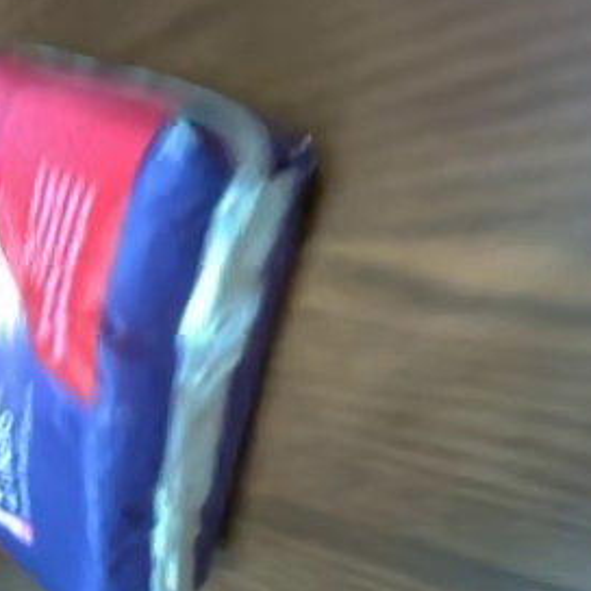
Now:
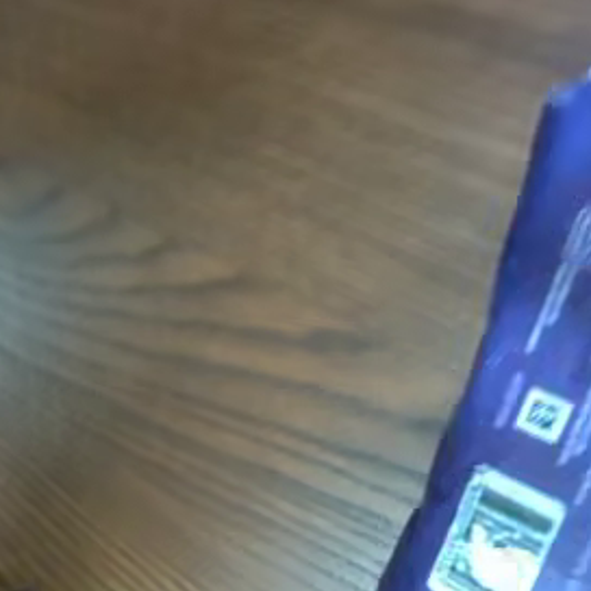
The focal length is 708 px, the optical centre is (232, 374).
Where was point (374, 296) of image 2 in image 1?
out of view
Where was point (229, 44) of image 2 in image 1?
hidden
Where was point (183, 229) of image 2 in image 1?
out of view
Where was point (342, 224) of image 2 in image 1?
out of view
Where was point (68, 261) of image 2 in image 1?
out of view
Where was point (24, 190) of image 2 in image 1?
out of view
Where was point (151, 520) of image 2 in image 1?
out of view
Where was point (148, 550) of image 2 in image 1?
out of view
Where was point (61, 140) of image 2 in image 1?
out of view
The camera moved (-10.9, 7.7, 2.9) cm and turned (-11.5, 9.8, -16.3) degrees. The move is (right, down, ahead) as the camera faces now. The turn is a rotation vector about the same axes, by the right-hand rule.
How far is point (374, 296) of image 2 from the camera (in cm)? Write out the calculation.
Same point in image 1: out of view, so can't triangulate
Depth by eye ≈ 21.1 cm
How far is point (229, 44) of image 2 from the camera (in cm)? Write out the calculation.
Same point in image 1: hidden, so can't triangulate
Depth by eye ≈ 22.7 cm
